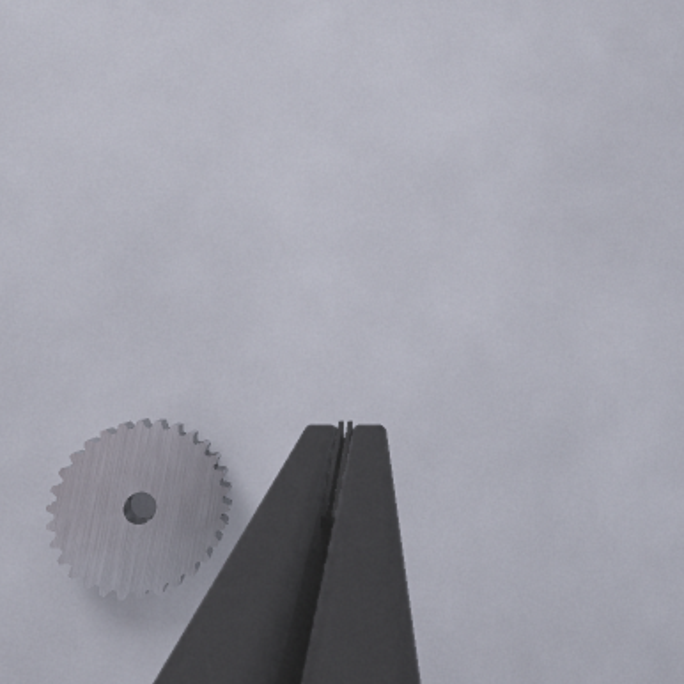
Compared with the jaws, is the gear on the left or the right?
Left.

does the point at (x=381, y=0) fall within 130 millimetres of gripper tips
Nope.

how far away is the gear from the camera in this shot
~169 millimetres.

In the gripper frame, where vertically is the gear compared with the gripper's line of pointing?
Down 64 millimetres.

